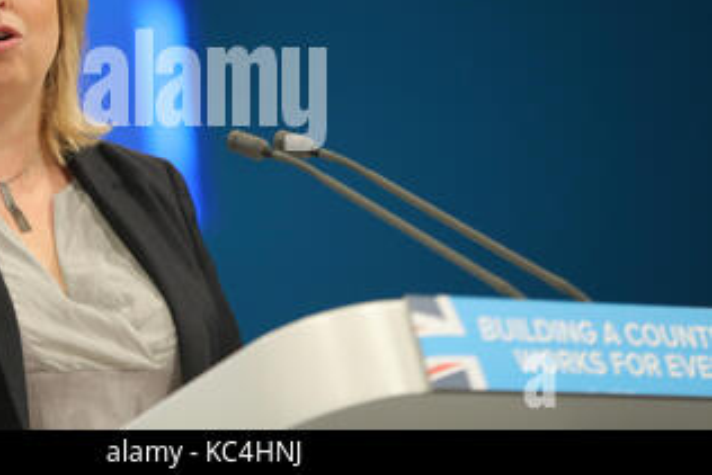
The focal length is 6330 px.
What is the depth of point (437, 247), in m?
5.675
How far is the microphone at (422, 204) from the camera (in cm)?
567.7
